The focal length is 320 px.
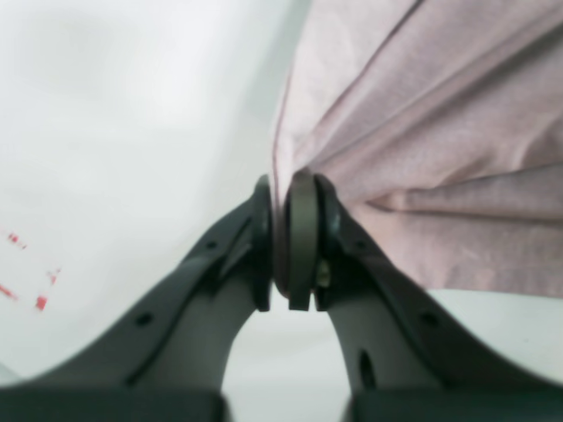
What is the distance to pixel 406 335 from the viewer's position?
58 mm

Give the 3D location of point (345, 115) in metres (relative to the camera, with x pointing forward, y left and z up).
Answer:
(0.126, -0.026, 0.038)

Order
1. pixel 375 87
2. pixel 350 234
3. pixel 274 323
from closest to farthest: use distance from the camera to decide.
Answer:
pixel 350 234 → pixel 375 87 → pixel 274 323

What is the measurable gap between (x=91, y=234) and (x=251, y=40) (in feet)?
0.545

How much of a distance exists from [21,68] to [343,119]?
0.167 meters

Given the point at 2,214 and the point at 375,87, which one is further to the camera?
the point at 2,214

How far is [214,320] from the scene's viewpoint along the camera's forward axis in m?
0.079

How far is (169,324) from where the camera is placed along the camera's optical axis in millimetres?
61

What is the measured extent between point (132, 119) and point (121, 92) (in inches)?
0.53

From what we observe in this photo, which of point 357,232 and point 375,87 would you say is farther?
point 375,87

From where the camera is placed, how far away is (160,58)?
0.143m

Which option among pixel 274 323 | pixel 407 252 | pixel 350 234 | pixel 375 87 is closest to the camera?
pixel 350 234

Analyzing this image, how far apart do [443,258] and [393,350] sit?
4.22 inches

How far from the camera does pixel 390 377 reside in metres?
0.064

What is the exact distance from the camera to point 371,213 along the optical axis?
0.153 meters

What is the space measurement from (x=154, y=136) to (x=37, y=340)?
0.286 meters

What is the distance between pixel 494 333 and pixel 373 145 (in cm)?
12.4

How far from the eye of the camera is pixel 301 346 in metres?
0.213

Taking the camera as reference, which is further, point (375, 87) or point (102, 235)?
point (102, 235)

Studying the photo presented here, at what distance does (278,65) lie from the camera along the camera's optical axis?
0.128 m

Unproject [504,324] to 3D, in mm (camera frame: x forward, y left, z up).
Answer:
(161, -116, -59)

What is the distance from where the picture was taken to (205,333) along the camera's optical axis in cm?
7.4

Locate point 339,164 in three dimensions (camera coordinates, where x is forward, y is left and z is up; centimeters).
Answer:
(13.5, -2.5, 2.0)
